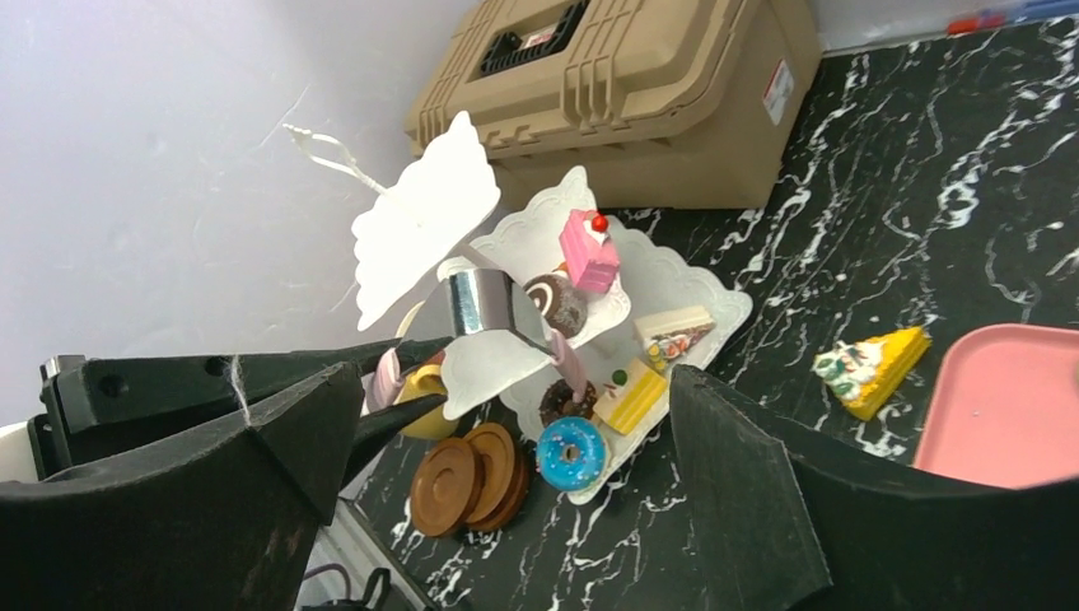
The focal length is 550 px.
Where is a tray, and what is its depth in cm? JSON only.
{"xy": [1002, 423], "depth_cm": 34.5}
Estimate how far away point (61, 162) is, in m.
0.558
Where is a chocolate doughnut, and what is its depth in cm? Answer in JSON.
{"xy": [560, 302], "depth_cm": 42.8}
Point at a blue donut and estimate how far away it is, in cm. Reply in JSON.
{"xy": [571, 448], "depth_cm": 52.3}
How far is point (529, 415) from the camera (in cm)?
59.8
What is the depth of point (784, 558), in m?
0.080
